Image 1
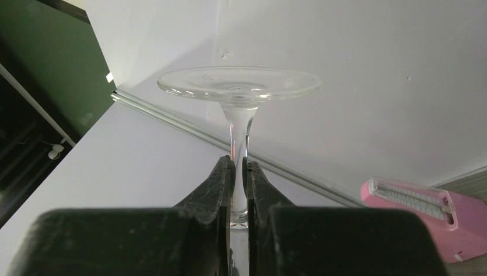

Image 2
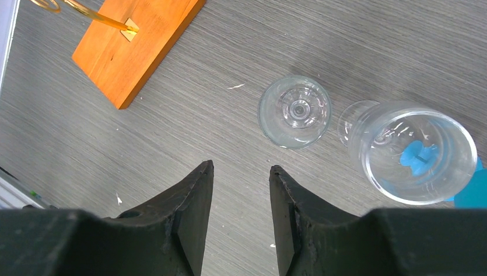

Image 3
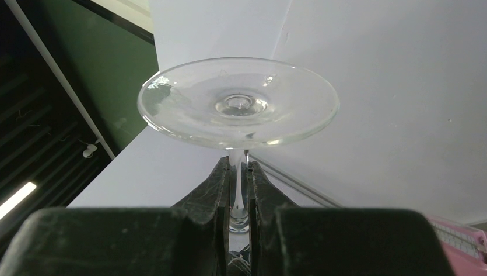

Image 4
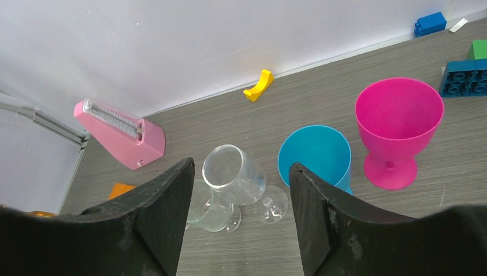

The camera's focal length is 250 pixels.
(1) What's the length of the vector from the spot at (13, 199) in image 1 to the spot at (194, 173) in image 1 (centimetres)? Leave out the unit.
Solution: 213
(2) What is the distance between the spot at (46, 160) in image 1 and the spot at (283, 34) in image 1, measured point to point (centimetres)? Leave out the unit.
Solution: 246
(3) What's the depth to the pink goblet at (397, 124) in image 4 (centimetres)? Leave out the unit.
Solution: 33
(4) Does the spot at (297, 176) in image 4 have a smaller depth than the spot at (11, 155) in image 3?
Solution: Yes
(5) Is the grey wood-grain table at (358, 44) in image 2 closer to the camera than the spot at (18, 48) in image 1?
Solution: Yes
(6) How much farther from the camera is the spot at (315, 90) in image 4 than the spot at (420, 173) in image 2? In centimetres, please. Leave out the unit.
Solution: 37
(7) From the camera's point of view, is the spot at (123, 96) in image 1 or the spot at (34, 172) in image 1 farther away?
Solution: spot at (34, 172) in image 1
